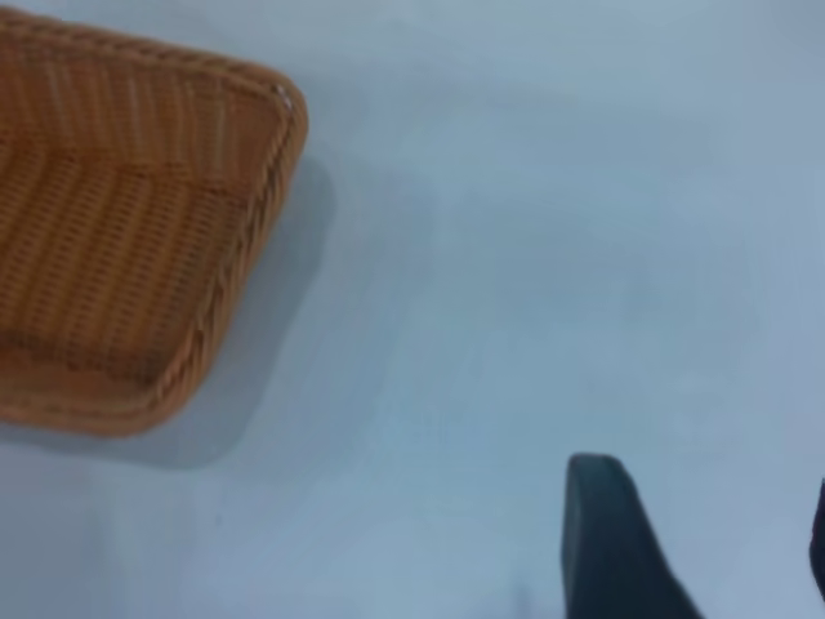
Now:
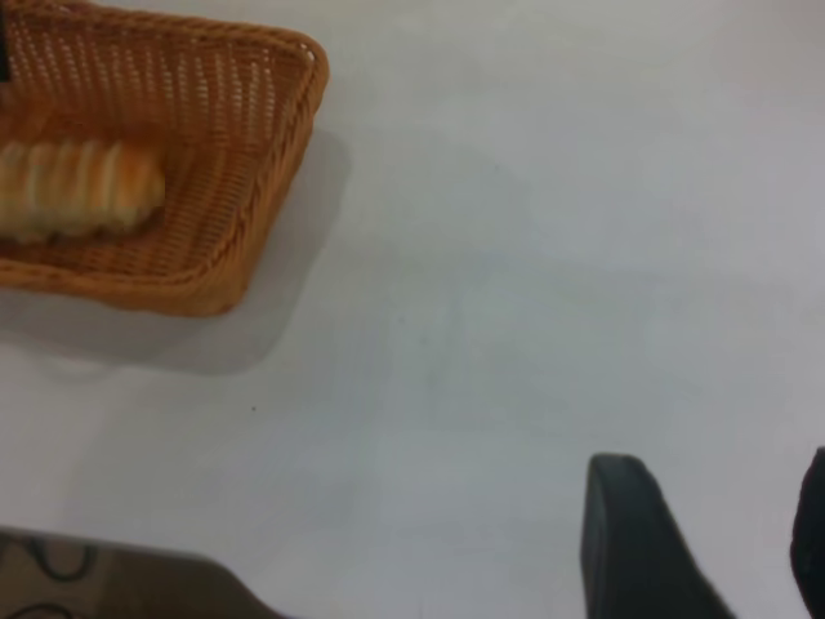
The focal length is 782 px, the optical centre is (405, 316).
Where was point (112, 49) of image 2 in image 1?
[47, 66]
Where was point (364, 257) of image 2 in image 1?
[345, 327]
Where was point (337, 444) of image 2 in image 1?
[310, 563]
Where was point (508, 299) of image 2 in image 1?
[507, 388]
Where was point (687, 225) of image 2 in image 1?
[714, 302]
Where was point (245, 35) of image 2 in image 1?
[207, 68]
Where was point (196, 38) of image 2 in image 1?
[147, 63]
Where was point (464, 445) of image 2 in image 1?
[452, 569]
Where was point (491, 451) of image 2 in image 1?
[482, 579]
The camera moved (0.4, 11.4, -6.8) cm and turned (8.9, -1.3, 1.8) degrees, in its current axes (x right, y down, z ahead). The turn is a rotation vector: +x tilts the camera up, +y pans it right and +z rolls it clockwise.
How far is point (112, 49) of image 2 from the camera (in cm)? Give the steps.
In image 1: (47, 66)
Lens distortion: small
Corrected for the turn = (47, 66) rotated by (-8.9, 1.3, -1.8) degrees = (75, 207)
Parallax in y = 207 − 49 = 158 px
Pixels from centre = 207 − 316 = -109 px
Depth = (focal length × move down − pixels from centre × move ahead) / parallax = (782 × 11.4 − (-109) × (-6.8)) / 158 = (8914.8 − 741.2) / 158 = 8173.6 / 158 = 51.7 cm
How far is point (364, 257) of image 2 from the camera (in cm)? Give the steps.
In image 1: (345, 327)
Lens distortion: small
Corrected for the turn = (345, 327) rotated by (-8.9, 1.3, -1.8) degrees = (364, 451)
Parallax in y = 451 − 257 = 194 px
Pixels from centre = 451 − 316 = 135 px
Depth = (focal length × move down − pixels from centre × move ahead) / parallax = (782 × 11.4 − 135 × (-6.8)) / 194 = (8914.8 − (-918)) / 194 = 9832.8 / 194 = 50.7 cm
